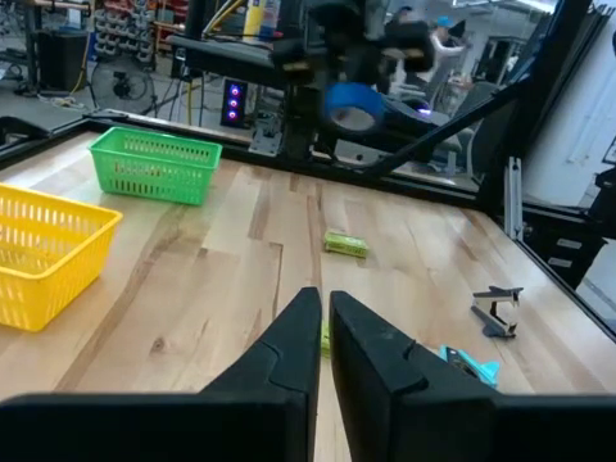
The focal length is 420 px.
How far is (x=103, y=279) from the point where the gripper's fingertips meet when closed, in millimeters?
319

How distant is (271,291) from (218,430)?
1.258 ft

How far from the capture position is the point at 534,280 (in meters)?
0.57

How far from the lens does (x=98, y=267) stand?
34.9 cm

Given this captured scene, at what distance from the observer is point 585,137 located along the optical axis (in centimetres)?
284.1

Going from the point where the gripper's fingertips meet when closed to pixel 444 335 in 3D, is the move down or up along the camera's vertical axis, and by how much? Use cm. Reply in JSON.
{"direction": "down", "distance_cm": 8.5}

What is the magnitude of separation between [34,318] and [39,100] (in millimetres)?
3329

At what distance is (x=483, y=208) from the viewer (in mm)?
783

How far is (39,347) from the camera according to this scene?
0.29 meters

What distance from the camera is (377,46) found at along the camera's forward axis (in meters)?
0.43

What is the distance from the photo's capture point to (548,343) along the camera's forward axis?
0.45 metres

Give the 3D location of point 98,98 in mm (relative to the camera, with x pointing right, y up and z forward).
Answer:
(-1638, 1035, 3147)

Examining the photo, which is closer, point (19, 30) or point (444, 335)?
point (444, 335)

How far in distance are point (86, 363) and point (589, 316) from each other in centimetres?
55.8

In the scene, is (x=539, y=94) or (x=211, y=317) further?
(x=539, y=94)

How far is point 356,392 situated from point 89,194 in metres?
0.51

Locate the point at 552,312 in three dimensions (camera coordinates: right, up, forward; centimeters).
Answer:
(29.3, -9.8, 51.1)

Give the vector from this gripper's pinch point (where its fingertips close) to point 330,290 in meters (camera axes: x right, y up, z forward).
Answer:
(0.019, -0.043, 0.332)

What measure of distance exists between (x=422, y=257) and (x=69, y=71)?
3407 millimetres

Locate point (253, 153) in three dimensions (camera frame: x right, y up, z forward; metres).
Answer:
(-0.096, 0.135, 0.720)

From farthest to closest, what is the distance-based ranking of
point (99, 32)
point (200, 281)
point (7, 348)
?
point (99, 32)
point (200, 281)
point (7, 348)

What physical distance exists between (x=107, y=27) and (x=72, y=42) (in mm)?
289

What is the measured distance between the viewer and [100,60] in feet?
10.41

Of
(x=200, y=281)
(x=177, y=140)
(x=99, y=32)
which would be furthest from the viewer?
(x=99, y=32)

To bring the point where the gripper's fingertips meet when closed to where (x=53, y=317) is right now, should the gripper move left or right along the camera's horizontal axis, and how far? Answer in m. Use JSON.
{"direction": "left", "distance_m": 0.201}

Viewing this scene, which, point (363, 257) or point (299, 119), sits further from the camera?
point (299, 119)

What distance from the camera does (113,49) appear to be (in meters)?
3.16
